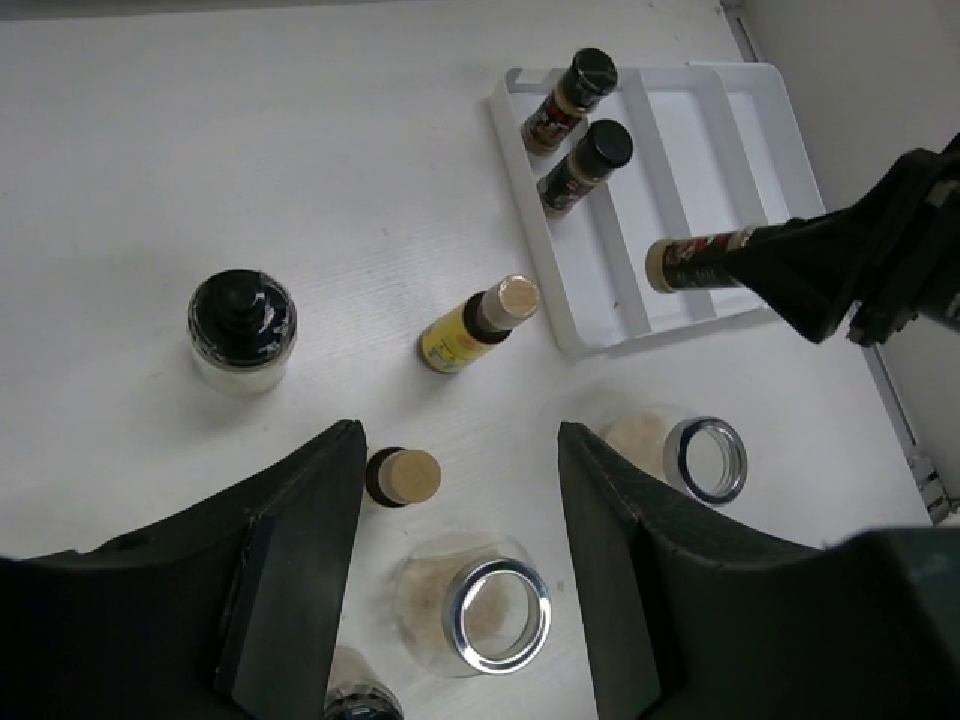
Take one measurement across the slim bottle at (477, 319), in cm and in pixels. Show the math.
Real size ≈ 3.4 cm
Edge pixels: (465, 302), (495, 345)
Apparent size = √((495 − 465)² + (345 − 302)²) = 52 px
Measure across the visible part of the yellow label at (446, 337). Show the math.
Real size ≈ 4.0 cm
Edge pixels: (435, 321), (466, 363)
Apparent size = √((466 − 435)² + (363 − 321)²) = 52 px
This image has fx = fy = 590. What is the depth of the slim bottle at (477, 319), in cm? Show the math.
Distance = focal length × real size / apparent size = 590 × 3.4 / 52 = 38.6 cm
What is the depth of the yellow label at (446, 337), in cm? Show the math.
Distance = focal length × real size / apparent size = 590 × 4.0 / 52 = 45.4 cm
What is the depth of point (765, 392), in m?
0.611
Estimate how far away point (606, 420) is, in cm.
53.3
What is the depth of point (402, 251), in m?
0.489
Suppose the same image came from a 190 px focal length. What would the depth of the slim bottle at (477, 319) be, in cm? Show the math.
Distance = focal length × real size / apparent size = 190 × 3.4 / 52 = 12.4 cm
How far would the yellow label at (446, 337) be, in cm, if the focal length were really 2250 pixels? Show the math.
Distance = focal length × real size / apparent size = 2250 × 4.0 / 52 = 173.1 cm
